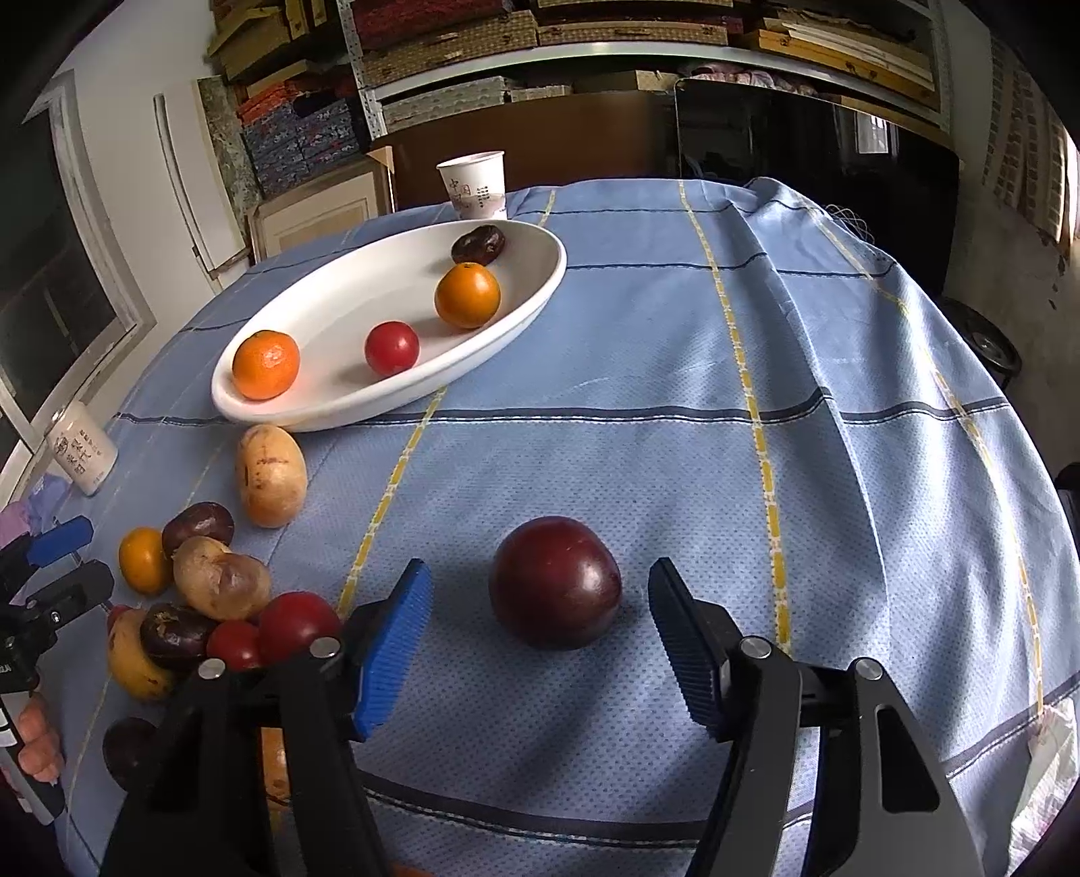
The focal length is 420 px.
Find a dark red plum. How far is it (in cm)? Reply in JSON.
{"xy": [555, 591], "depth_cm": 10.5}
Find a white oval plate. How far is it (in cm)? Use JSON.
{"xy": [325, 304], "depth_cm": 30.8}
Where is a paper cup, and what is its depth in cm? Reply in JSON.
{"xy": [473, 184], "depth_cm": 35.8}
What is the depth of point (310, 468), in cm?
19.2
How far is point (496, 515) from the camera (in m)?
0.159
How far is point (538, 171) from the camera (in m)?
1.007
